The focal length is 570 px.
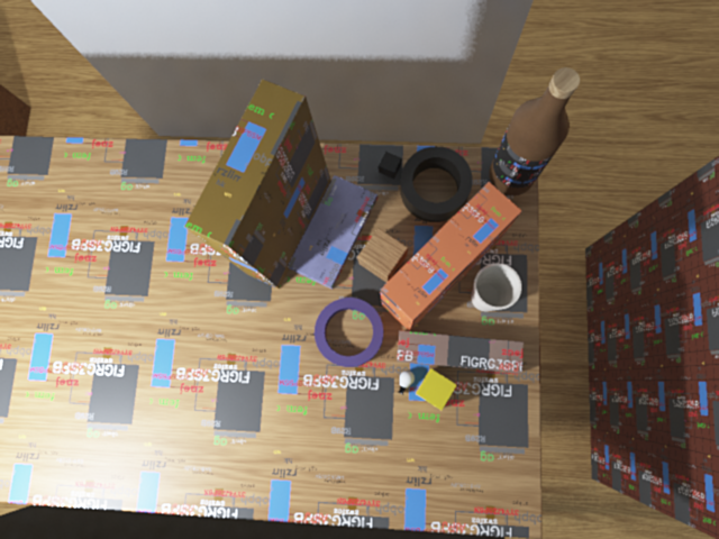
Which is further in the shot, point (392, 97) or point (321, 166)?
point (392, 97)

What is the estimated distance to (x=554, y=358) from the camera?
158.2 cm

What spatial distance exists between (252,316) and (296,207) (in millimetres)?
210

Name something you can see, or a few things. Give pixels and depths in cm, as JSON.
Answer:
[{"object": "box", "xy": [448, 256], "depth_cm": 76.8}, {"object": "cup", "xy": [495, 288], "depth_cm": 90.1}, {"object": "cube", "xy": [390, 165], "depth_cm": 92.8}]

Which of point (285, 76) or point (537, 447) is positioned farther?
point (285, 76)

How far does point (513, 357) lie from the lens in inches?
33.40

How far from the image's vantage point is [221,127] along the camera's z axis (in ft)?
5.576

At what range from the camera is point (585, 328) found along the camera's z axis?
1.593 m

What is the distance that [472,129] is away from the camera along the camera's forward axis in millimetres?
1629

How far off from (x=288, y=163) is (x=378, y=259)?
0.231 meters

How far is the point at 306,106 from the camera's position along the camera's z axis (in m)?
0.686

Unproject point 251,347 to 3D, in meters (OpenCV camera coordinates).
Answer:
(-0.174, 0.126, 0.912)

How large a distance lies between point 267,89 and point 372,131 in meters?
1.031

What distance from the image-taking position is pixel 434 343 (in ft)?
2.819

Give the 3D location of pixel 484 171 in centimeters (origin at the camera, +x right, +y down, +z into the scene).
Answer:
(20.9, -16.4, 94.8)

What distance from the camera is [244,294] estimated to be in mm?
930

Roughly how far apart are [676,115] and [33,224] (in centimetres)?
172.1

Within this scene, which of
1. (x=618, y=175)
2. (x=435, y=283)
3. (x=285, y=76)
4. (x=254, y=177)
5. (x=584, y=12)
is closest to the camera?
(x=254, y=177)
